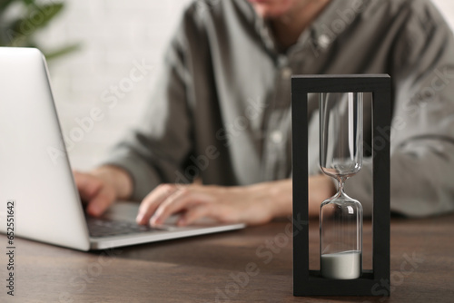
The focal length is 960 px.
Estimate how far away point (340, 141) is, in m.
0.718
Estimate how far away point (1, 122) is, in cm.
80.9
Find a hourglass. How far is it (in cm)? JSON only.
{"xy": [340, 169], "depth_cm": 72.3}
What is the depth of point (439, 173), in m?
1.052
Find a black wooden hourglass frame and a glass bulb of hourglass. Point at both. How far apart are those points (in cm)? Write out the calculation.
Black wooden hourglass frame: at (380, 185), depth ≈ 72.3 cm
Glass bulb of hourglass: at (341, 169), depth ≈ 72.4 cm
Difference across the image ≈ 3.2 cm
Depth difference = 72.4 - 72.3 = 0.1 cm
Distance = √(difference across the image² + depth difference²) = √(3.2² + 0.1²) = 3.2 cm
